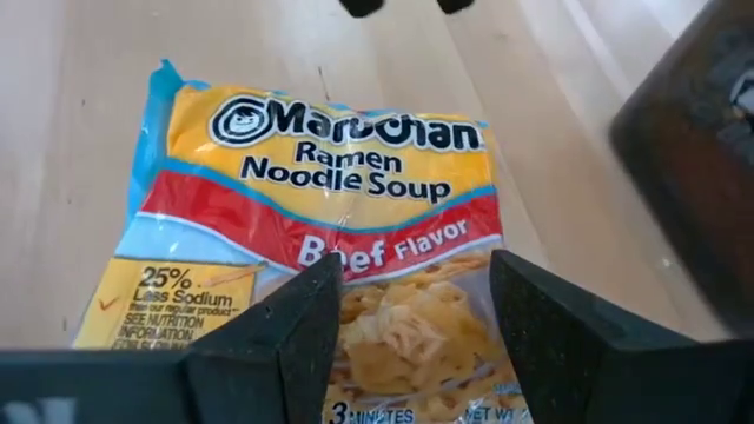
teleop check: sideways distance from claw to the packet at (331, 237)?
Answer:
Estimate: 24mm left.
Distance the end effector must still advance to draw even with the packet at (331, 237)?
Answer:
6mm forward.
